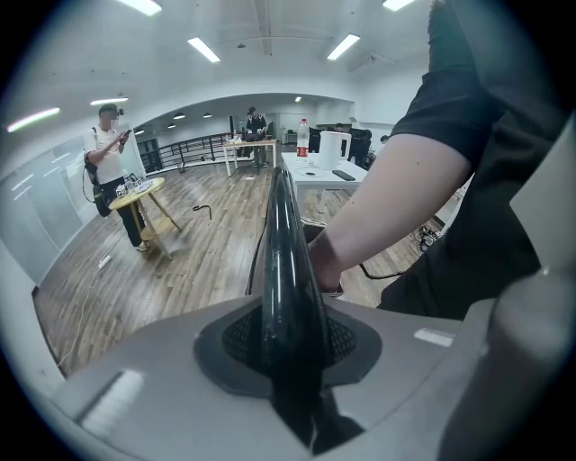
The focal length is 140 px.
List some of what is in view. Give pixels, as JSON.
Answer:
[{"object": "glossy black frame tube", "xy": [283, 261]}]

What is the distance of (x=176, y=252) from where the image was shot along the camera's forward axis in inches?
48.42

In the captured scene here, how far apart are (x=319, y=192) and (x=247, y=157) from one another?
3304mm

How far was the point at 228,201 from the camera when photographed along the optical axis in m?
2.060

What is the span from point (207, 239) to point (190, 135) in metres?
5.367

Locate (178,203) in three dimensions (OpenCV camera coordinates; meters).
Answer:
(-1.960, -0.445, 2.080)

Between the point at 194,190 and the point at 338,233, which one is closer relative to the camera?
the point at 338,233

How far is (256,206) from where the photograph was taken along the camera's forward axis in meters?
1.925

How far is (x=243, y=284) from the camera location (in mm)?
1024

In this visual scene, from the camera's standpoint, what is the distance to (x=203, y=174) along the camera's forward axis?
3.277m

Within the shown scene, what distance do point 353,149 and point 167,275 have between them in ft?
10.202

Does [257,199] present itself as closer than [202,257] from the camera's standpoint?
No

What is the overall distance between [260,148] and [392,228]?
392.4 cm

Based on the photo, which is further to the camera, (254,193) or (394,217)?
(254,193)

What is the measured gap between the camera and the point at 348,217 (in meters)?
0.170

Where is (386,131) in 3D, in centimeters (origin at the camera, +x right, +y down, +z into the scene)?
(233.6, -225.4, 234.3)

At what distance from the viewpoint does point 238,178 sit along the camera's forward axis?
9.367ft

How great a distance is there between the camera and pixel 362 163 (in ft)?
7.215
